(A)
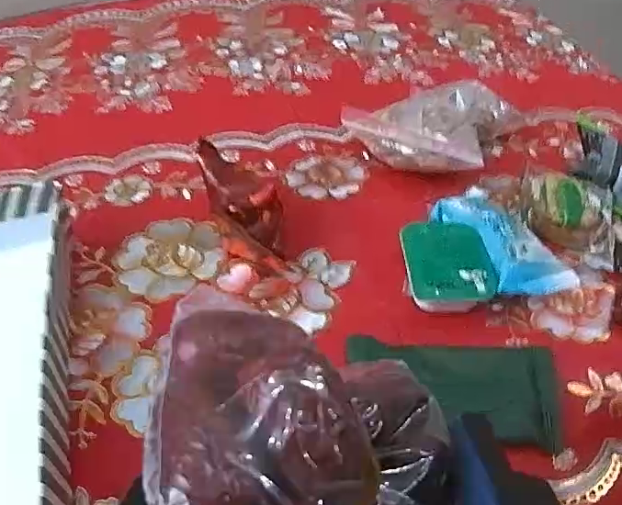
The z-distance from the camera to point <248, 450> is 3.0 inches.
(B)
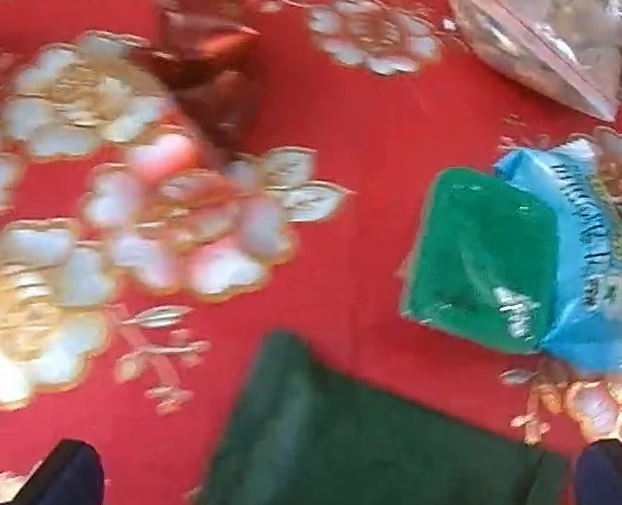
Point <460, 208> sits 6.3 inches from the camera.
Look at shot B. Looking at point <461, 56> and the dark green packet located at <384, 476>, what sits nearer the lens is the dark green packet located at <384, 476>.
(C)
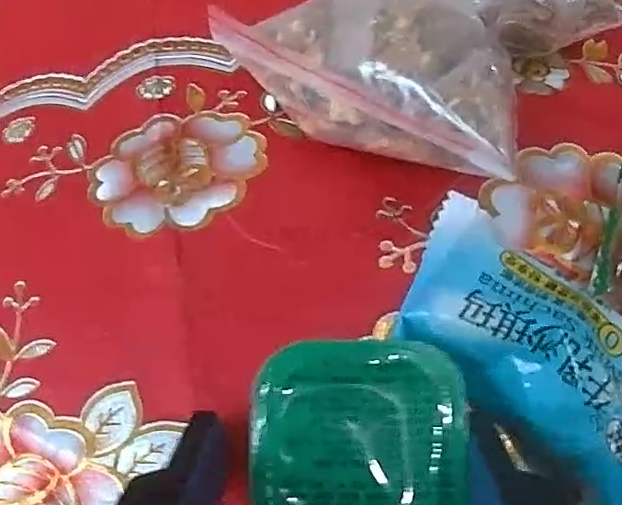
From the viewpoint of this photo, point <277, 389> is 4.4 inches away.
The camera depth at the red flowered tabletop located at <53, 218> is 6.0 inches.
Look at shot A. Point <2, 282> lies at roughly 10.4 inches from the camera.
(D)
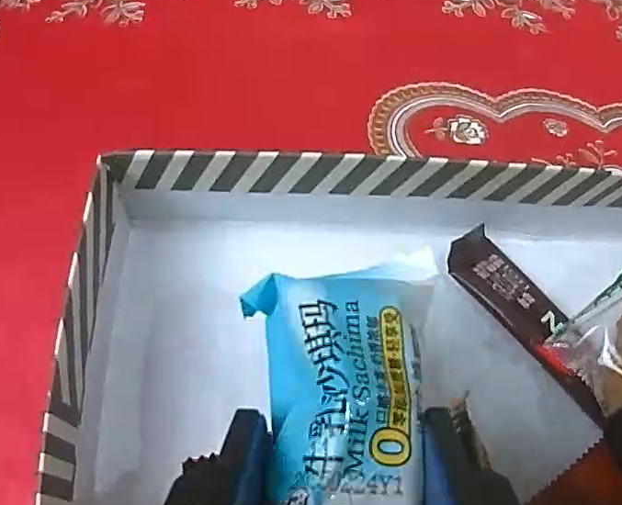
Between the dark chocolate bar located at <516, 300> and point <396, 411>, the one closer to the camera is point <396, 411>.
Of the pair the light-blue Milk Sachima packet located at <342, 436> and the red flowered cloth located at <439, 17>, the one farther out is the red flowered cloth.
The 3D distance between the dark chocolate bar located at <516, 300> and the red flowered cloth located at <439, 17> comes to 6.3 inches.
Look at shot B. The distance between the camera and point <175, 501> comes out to 5.3 inches.
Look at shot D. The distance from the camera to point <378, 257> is 7.4 inches.
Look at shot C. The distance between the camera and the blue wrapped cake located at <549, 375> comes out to 4.1 inches.
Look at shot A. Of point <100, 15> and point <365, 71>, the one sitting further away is point <100, 15>.
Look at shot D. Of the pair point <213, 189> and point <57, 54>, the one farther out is point <57, 54>.
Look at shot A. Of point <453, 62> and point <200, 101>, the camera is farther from point <453, 62>.
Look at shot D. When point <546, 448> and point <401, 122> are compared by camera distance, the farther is point <401, 122>.
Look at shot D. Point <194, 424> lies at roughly 6.3 inches from the camera.
